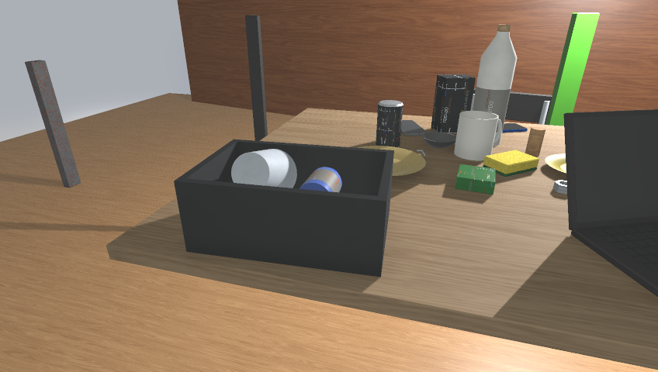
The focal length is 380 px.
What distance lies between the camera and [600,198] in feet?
2.10

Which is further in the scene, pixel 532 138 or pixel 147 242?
pixel 532 138

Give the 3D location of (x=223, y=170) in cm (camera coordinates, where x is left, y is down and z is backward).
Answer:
(18.3, -2.8, -66.4)

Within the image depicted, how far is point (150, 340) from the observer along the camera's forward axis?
1.61 metres

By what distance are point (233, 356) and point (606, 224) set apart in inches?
54.47

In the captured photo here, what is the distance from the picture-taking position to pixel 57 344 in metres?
1.59

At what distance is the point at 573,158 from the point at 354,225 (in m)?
0.40

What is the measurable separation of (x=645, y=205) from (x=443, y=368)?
1.08 m

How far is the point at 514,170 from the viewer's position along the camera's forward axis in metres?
0.87

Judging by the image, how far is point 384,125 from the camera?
1.00 m

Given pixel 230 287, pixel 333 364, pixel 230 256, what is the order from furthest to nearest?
pixel 230 287 > pixel 333 364 > pixel 230 256

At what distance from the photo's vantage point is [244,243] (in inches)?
22.10

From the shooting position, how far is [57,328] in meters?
1.67

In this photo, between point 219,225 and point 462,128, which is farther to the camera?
point 462,128

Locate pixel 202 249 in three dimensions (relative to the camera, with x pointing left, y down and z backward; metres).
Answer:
(0.193, 0.098, -0.583)

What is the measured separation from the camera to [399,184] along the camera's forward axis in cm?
82.7

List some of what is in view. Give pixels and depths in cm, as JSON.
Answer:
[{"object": "cup", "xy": [264, 169], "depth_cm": 58.6}, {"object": "sponge", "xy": [510, 163], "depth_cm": 86.4}, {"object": "box", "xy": [476, 179], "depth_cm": 78.2}]

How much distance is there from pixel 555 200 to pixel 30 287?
2319 mm
